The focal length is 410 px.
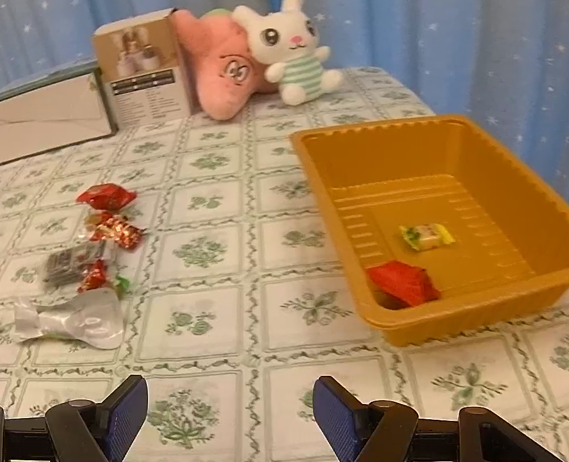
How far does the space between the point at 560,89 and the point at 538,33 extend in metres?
0.164

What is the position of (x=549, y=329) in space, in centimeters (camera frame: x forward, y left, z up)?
(29.0, -22.0, -7.1)

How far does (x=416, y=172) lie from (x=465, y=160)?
0.198ft

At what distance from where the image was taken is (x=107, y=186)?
1.500 ft

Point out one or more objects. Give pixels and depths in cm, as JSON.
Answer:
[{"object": "silver pouch", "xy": [74, 322], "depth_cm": 32.0}, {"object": "orange tray", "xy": [528, 210], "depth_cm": 35.0}, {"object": "red pack", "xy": [403, 282], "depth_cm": 29.7}, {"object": "yellow candy", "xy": [426, 236], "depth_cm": 37.4}]

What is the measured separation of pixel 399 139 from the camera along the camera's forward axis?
18.10 inches

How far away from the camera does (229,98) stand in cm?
63.9

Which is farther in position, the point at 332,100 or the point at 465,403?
the point at 332,100

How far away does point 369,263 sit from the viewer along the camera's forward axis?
0.371 meters

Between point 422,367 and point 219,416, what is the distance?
148 mm

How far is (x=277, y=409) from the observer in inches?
10.40

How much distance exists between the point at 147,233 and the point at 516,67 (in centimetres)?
84.4

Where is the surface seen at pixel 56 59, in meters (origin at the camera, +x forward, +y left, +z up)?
(0.930, 0.576, 0.474)

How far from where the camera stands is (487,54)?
32.00 inches

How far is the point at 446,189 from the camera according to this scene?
1.495 ft

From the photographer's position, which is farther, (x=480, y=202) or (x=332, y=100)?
(x=332, y=100)

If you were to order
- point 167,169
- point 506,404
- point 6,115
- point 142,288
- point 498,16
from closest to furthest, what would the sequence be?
point 506,404, point 142,288, point 167,169, point 6,115, point 498,16

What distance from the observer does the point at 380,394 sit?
0.267 metres
